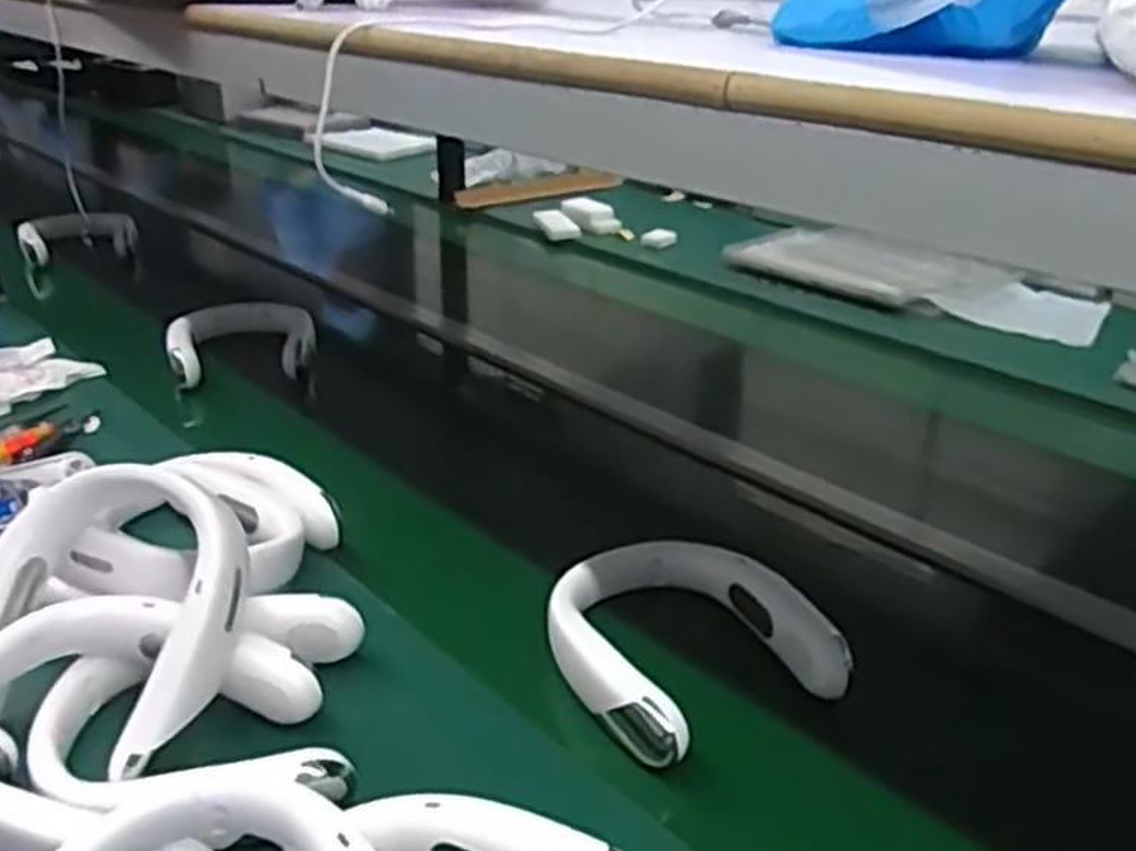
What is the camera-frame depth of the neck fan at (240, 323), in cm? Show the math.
Edge pixels: (165, 352), (316, 338)
Physical size across the view ≈ 20.0 cm
Size in the image = √((316 − 165)² + (352 − 338)²) = 152 px
Focal length ≈ 990 px
Distance from the camera = focal length × physical size / size in the image = 990 × 20.0 / 152 = 130.3 cm
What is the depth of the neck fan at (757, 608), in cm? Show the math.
Edge pixels: (573, 692), (808, 598)
Physical size across the view ≈ 20.3 cm
Size in the image = √((808 − 573)² + (692 − 598)²) = 253 px
Distance from the camera = focal length × physical size / size in the image = 990 × 20.3 / 253 = 79.4 cm
